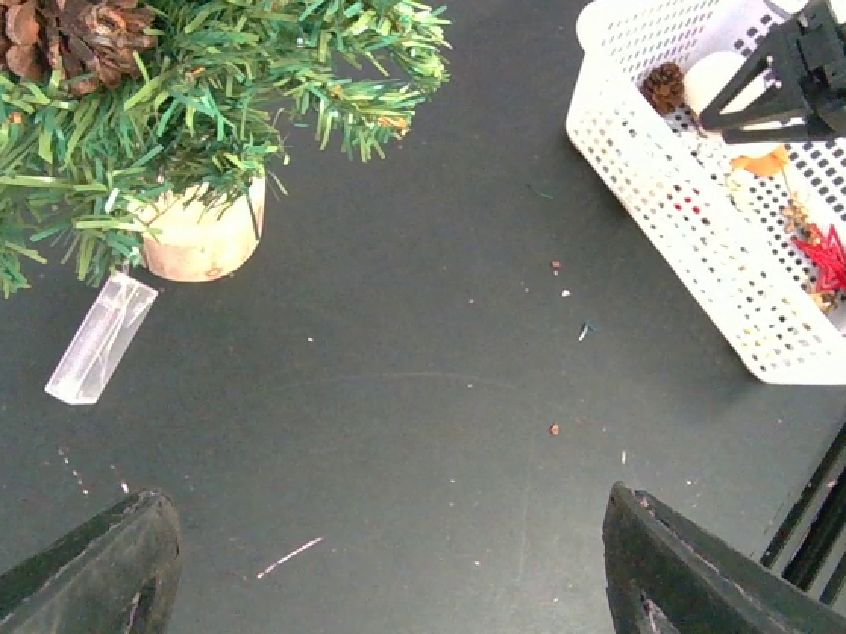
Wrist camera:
Gripper-to-pine cone alignment offset, please.
8.8 centimetres to the left / 7.7 centimetres up

Would the hand remain short of the pine cone following a 6 centimetres forward move along its axis? Reply YES or NO.
YES

